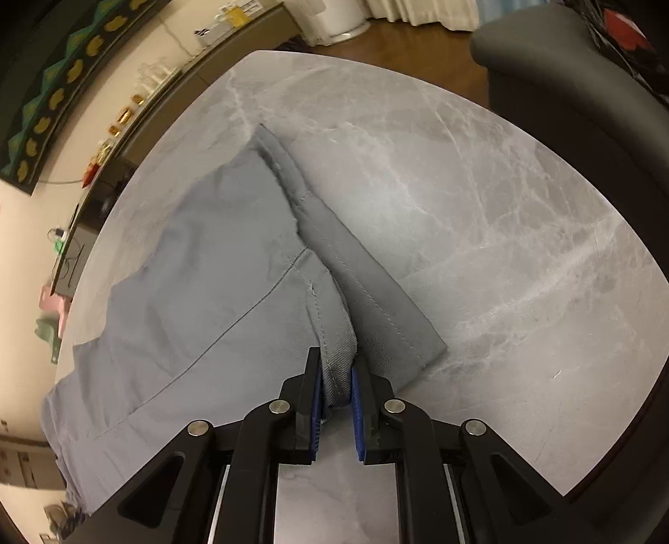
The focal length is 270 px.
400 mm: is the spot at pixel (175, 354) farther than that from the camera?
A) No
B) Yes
A
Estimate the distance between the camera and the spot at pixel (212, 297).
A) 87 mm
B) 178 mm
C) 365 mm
B
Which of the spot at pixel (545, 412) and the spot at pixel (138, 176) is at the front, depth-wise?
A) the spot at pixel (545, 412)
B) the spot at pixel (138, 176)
A
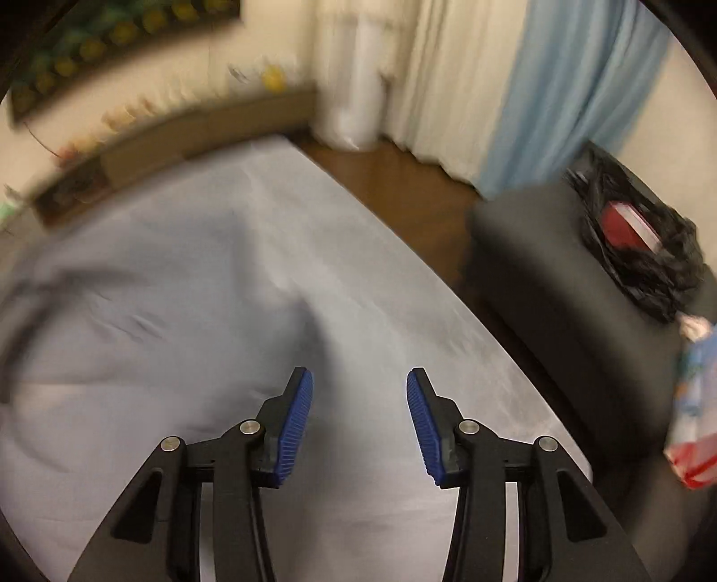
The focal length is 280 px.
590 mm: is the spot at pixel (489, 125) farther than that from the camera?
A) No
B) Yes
B
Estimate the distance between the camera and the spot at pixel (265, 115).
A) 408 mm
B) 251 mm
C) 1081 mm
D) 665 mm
C
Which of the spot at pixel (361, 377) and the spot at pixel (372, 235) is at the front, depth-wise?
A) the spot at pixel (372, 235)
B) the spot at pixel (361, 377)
B
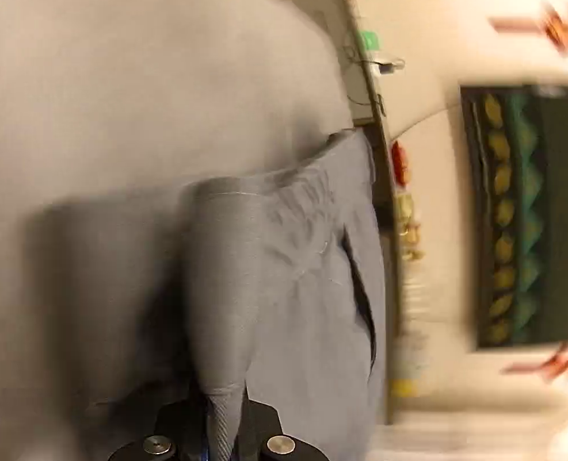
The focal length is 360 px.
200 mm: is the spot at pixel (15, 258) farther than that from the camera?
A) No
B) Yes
A
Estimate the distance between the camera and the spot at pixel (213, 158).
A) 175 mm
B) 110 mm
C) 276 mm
A
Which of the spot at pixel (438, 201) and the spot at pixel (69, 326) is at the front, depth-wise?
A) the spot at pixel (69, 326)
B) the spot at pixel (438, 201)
A
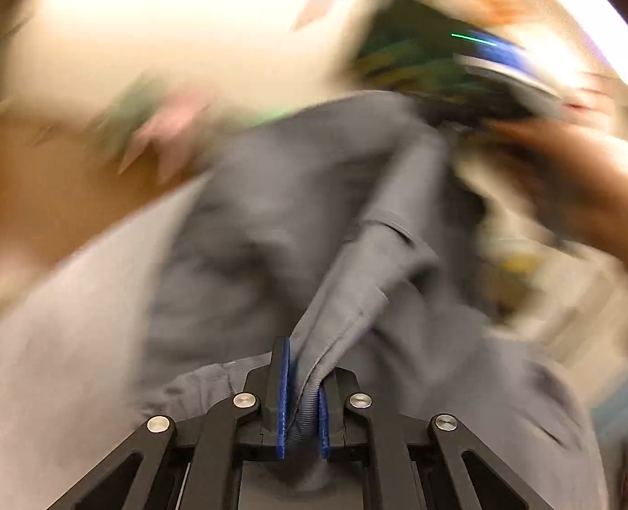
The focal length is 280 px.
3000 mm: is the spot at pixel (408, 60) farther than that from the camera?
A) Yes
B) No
B
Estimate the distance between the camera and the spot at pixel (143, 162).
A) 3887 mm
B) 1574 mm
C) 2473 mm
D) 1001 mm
B
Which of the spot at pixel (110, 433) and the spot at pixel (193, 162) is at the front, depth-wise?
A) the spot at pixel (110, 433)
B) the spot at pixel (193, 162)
A
